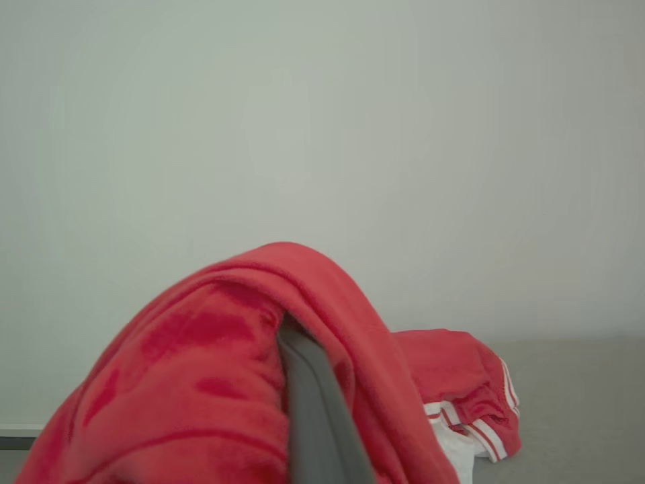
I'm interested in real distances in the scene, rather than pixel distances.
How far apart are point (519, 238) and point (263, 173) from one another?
0.52m

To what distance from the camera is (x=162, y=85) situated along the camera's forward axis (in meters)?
0.51

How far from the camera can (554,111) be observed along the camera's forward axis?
25.13 inches

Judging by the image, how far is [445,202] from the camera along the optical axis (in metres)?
0.65

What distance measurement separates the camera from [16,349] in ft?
1.80

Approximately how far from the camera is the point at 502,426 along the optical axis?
0.33 meters

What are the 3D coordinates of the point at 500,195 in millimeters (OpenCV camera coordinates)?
(330, -85, 665)

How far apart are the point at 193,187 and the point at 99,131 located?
17.3cm

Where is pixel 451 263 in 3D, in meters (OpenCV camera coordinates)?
(0.252, 0.045, 0.687)

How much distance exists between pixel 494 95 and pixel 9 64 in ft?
2.61

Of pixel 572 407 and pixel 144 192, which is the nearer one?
pixel 572 407

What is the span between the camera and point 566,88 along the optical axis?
63.1cm

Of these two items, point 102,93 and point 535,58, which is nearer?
point 102,93

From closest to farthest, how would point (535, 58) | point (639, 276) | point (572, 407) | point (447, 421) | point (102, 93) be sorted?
point (447, 421)
point (572, 407)
point (102, 93)
point (535, 58)
point (639, 276)

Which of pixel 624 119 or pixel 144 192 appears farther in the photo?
pixel 624 119

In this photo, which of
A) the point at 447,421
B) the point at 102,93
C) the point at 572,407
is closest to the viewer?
the point at 447,421

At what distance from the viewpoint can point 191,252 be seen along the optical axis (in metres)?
0.58

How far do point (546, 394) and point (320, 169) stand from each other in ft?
1.51

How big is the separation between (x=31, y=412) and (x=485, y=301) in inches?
39.44

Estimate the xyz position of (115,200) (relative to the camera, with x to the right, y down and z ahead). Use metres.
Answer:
(-0.362, -0.074, 0.533)

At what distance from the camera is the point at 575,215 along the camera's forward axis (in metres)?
0.70

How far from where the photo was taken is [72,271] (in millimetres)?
542

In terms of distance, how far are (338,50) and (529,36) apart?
323mm
